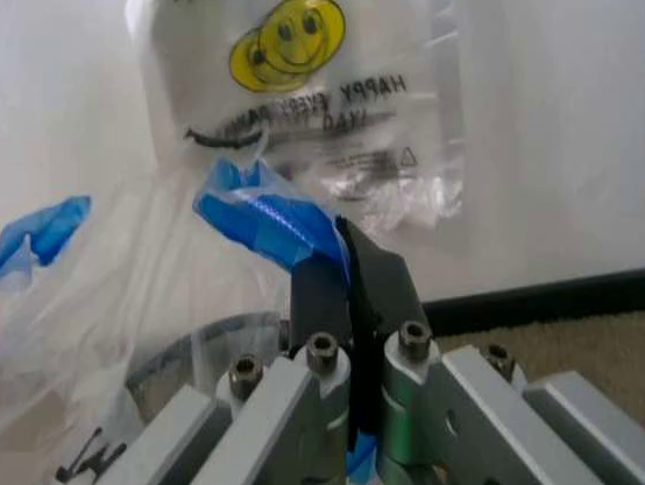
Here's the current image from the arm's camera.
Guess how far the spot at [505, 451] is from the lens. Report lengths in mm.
64
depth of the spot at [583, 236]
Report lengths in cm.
50.0
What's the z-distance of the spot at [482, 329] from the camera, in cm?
56.6
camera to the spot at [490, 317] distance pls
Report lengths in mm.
558
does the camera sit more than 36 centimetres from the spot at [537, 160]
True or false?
True
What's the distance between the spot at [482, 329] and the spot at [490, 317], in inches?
0.7
